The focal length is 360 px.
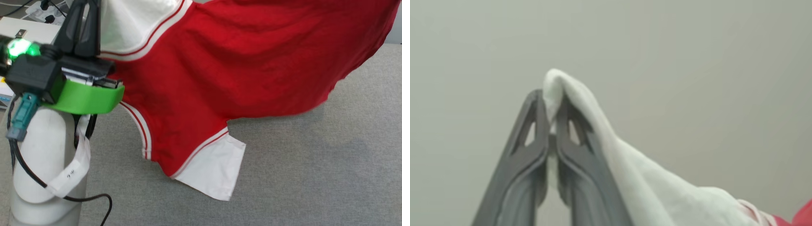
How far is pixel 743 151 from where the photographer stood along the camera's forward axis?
64.0 centimetres

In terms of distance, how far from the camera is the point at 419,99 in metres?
0.53

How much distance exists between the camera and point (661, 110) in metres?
0.61

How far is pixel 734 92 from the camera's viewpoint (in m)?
0.64

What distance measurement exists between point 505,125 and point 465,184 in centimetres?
11.6

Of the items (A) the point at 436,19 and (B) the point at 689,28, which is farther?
(B) the point at 689,28

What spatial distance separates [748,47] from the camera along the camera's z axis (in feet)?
2.10

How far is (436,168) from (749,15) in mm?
583

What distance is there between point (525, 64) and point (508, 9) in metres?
0.10

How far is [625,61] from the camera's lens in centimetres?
59.7

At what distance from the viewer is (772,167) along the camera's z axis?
0.65 m

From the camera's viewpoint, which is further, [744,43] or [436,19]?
[744,43]

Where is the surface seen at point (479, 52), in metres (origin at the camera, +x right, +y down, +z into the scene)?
(-0.213, -0.100, 0.547)

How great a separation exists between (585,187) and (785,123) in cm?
64.8

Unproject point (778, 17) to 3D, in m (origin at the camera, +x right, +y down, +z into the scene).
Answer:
(0.281, -0.165, 0.650)

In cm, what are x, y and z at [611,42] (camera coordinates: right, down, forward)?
(0.1, -11.8, 59.1)

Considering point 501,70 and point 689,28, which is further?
point 689,28

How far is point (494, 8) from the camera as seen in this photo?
0.55 meters

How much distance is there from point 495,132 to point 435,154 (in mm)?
106

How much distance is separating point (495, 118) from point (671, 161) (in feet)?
0.97

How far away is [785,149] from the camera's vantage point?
25.79 inches
